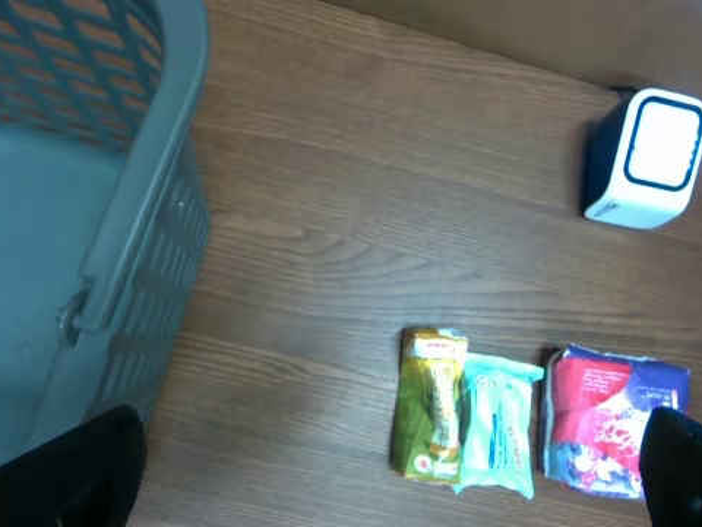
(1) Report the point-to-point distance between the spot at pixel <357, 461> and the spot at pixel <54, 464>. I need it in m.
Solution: 0.403 m
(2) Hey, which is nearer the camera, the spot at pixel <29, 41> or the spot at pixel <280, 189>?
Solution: The spot at pixel <29, 41>
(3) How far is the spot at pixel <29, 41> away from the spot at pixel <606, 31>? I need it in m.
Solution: 0.485 m
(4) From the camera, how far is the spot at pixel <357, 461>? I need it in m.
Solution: 0.444 m
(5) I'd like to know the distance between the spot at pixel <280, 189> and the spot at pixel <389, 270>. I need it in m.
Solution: 0.136 m
